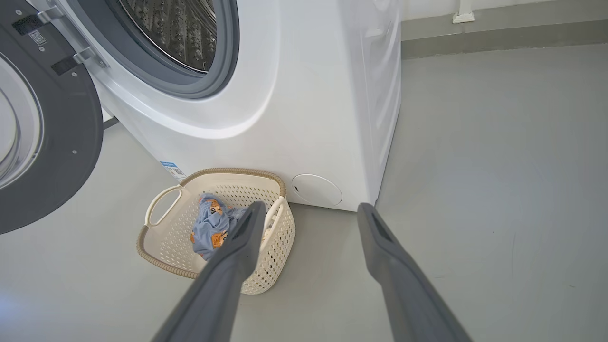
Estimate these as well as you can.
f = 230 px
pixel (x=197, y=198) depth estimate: 0.543 m.
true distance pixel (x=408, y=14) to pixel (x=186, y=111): 0.925 m.
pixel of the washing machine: (x=308, y=119)
